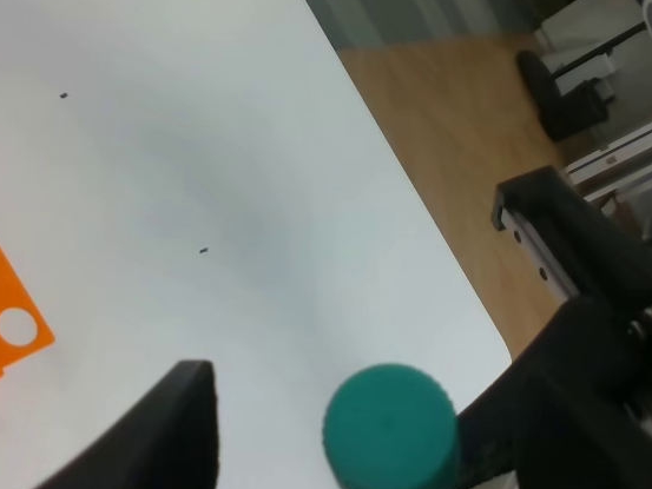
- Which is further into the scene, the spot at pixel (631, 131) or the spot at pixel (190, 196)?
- the spot at pixel (631, 131)
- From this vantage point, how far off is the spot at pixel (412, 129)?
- roughly 6.7 feet
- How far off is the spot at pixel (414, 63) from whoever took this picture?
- roughly 7.3 feet
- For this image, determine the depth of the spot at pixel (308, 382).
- roughly 1.4 feet
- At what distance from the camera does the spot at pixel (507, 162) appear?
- roughly 7.9 feet
